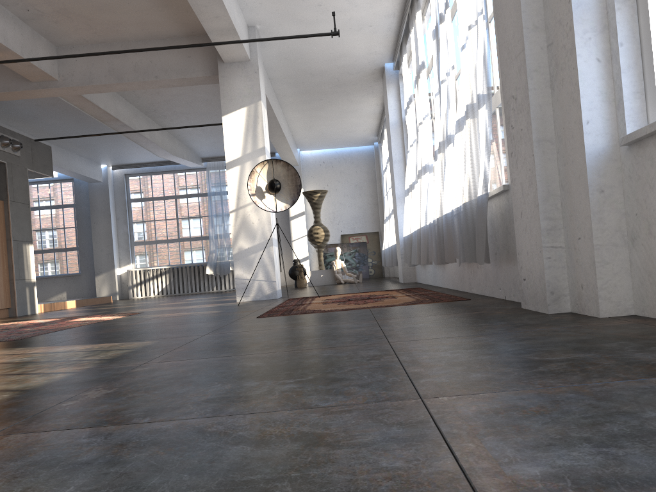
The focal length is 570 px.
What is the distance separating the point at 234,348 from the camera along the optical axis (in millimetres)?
2824

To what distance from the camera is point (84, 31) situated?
7.95 metres

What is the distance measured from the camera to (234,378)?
6.44ft

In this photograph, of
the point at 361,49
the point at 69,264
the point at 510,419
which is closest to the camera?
the point at 510,419

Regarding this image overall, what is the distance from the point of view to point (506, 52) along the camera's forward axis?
3534mm

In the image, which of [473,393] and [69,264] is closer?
[473,393]

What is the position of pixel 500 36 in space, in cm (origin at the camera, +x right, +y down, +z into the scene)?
(95, -142, 362)

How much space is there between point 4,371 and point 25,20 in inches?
260

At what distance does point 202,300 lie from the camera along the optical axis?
9.94 m

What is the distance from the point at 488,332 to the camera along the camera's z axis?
262 centimetres

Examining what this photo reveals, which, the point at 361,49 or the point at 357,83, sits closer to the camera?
the point at 361,49

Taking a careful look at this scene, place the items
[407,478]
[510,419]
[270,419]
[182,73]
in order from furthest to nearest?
1. [182,73]
2. [270,419]
3. [510,419]
4. [407,478]

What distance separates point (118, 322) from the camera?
571 centimetres

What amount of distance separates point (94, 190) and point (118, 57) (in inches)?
368

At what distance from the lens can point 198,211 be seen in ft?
55.9

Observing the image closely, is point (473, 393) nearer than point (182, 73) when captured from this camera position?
Yes

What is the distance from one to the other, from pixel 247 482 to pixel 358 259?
1595 cm

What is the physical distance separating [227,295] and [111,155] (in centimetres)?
623

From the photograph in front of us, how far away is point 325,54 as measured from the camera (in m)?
9.55

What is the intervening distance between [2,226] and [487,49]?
360 inches

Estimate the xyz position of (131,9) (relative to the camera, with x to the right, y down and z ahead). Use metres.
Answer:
(-2.90, -3.26, 7.42)

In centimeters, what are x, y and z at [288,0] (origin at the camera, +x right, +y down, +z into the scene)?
(-85, -343, 754)

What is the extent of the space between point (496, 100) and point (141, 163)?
14321 millimetres
